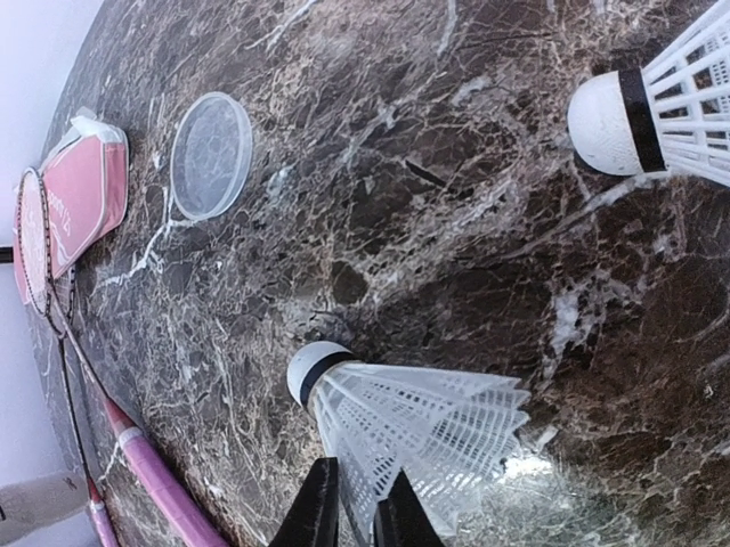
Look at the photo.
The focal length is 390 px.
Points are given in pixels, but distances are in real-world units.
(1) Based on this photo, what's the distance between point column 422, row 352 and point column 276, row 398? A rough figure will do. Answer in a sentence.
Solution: A string stretched from point column 422, row 352 to point column 276, row 398 would measure 8 cm.
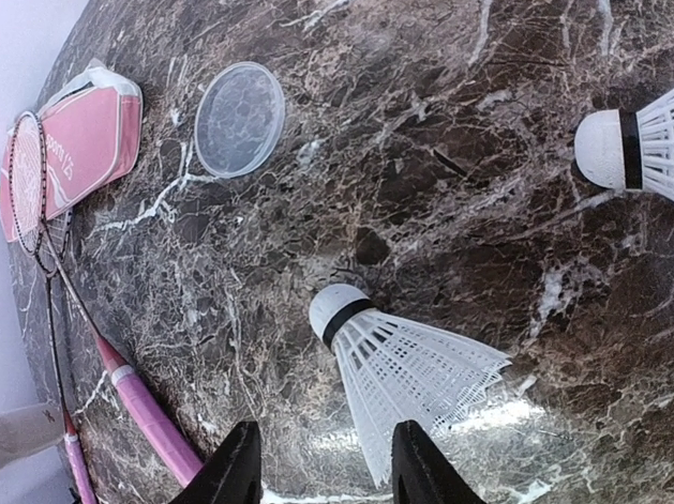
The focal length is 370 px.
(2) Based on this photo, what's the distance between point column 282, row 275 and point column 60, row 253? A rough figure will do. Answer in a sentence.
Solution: A string stretched from point column 282, row 275 to point column 60, row 253 would measure 31 cm.
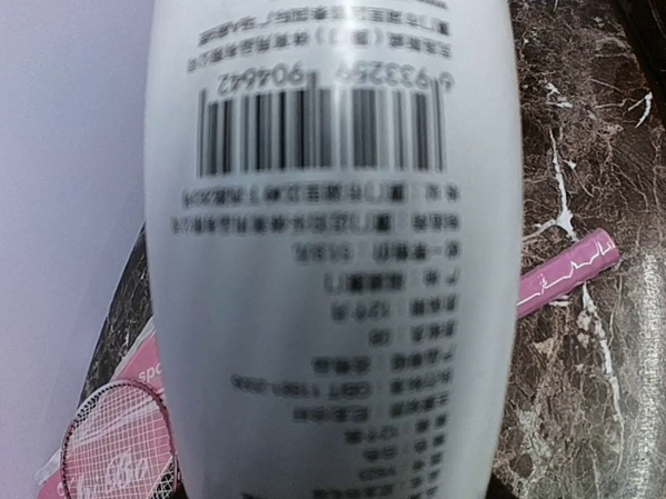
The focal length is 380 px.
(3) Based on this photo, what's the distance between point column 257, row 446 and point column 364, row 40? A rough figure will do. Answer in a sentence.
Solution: A string stretched from point column 257, row 446 to point column 364, row 40 would measure 6 cm.
